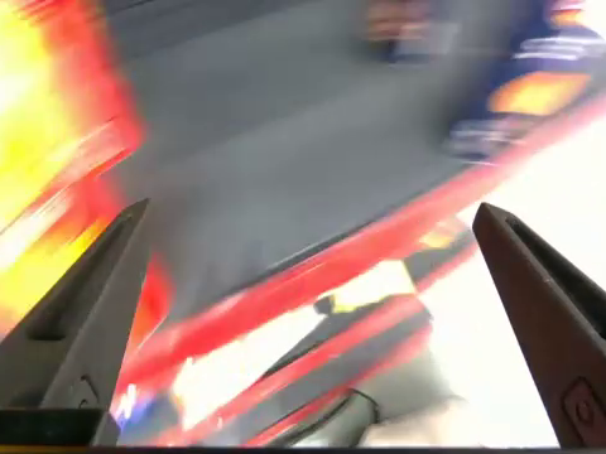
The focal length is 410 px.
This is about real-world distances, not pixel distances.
the spot at pixel (24, 246) ↔ the spot at pixel (231, 399) distance:
22.3 inches
nearer the camera, the spot at pixel (24, 246) or the spot at pixel (332, 392):
The spot at pixel (24, 246)
closer: the spot at pixel (231, 399) or the spot at pixel (222, 275):
The spot at pixel (222, 275)
the spot at pixel (379, 62) distance from viewpoint:
17.2 inches
